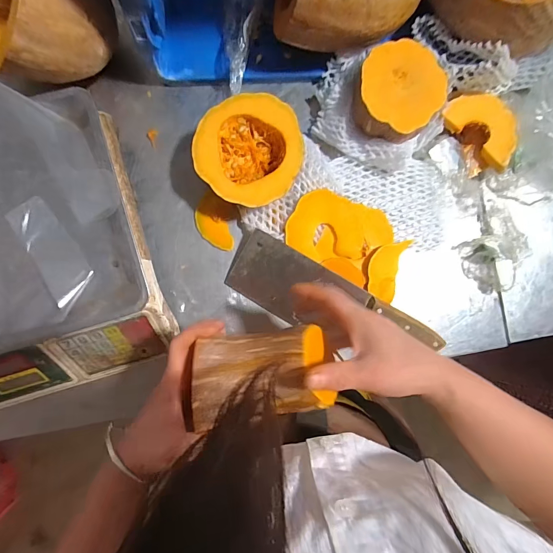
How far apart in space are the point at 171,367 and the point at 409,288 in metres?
0.348

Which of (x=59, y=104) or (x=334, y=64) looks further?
(x=334, y=64)

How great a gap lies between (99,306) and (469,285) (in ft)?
1.630

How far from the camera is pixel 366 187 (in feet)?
1.657

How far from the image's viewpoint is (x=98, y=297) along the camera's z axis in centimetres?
36.6

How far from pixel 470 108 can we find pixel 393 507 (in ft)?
1.674

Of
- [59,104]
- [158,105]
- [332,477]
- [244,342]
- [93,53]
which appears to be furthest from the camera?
[158,105]

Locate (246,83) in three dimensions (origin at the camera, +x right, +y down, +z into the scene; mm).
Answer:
(-43, -279, 505)

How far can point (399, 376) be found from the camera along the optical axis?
0.933 ft

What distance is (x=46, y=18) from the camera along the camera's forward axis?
357mm

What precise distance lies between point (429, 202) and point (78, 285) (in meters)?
0.464

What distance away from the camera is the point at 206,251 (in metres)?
0.485

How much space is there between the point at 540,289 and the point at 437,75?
0.348m

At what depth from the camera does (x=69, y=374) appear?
431mm

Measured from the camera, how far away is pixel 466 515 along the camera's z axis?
182mm

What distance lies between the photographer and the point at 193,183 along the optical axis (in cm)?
48.5

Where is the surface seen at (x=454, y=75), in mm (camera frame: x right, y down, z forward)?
(232, -262, 457)

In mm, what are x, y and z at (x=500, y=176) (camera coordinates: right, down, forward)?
(332, -148, 519)

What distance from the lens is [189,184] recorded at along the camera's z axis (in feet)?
1.592

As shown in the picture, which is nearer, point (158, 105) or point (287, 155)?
point (287, 155)

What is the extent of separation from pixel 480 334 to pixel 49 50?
25.74 inches

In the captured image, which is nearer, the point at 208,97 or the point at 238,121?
the point at 238,121

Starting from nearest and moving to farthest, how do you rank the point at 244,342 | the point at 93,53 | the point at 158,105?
1. the point at 244,342
2. the point at 93,53
3. the point at 158,105
